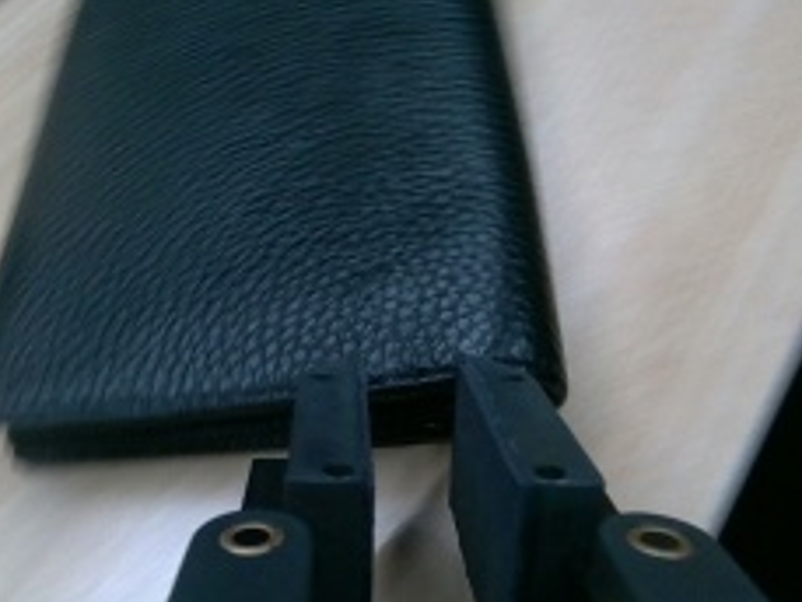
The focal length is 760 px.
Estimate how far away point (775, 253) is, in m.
0.129
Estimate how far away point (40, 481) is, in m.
0.133
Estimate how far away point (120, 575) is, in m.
0.121
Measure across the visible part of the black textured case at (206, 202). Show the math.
Actual size ≈ 10.0 cm
Endpoints: (20, 211), (528, 188)
Apparent size = sqrt((528 - 20)^2 + (211 - 188)^2) = 509 px
